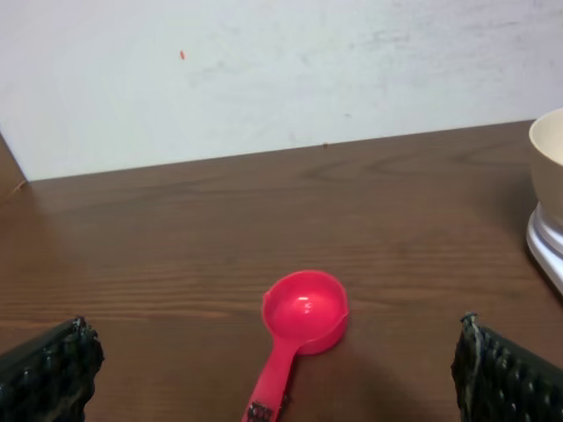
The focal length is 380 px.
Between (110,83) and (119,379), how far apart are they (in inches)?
18.07

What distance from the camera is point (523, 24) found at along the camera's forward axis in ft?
1.64

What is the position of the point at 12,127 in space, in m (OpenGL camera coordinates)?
(-0.454, 0.142, -0.634)

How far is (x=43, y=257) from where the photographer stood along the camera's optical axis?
461 millimetres

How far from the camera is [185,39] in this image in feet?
1.77

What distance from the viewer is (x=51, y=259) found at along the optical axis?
453 mm

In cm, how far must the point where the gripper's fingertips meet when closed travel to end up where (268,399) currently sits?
16.7

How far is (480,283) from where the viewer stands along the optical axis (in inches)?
12.22

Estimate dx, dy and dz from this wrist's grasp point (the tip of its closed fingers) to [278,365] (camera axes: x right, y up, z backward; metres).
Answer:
(-0.001, -0.071, -0.163)

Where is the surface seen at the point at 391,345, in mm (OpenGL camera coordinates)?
(80, -98, -276)

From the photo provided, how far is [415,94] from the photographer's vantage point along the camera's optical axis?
560mm

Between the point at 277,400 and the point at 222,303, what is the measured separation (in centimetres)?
12.1

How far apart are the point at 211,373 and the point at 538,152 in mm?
288

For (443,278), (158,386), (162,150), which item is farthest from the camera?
(162,150)

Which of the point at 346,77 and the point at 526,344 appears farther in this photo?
the point at 346,77

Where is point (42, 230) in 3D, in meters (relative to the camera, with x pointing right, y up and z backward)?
(-0.330, -0.027, -0.521)

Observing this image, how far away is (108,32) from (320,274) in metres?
0.48

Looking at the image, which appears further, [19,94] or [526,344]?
[19,94]

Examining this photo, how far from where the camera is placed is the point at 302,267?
1.197 ft

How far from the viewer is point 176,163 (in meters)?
0.64

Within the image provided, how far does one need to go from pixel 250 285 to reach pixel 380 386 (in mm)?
149

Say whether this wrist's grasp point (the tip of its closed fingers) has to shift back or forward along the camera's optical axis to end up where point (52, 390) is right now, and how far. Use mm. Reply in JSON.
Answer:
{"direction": "back", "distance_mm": 17}

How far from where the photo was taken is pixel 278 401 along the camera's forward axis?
0.782 ft

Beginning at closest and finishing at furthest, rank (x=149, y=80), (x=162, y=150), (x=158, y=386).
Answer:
(x=158, y=386) → (x=149, y=80) → (x=162, y=150)

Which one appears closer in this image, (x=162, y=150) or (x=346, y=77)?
(x=346, y=77)

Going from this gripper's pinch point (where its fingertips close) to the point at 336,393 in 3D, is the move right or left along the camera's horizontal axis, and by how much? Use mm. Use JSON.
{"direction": "right", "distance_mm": 38}

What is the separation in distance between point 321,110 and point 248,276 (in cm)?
31.9
